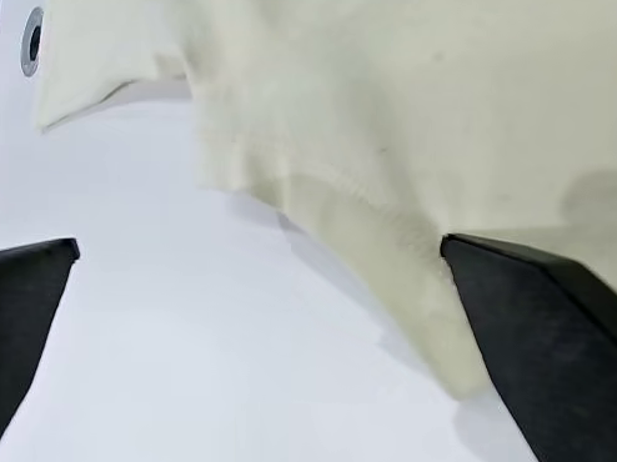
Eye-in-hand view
Pixel column 329, row 430 is at a depth of one hundred forty-one millimetres.
Looking at pixel column 573, row 220 and pixel column 491, row 363, the one further back is pixel column 573, row 220.
Of pixel column 551, row 222 and pixel column 234, row 141, the more distant from the viewpoint is pixel column 234, row 141.
Of pixel column 23, row 71 and pixel column 608, row 224, the camera is farther from pixel column 23, row 71.
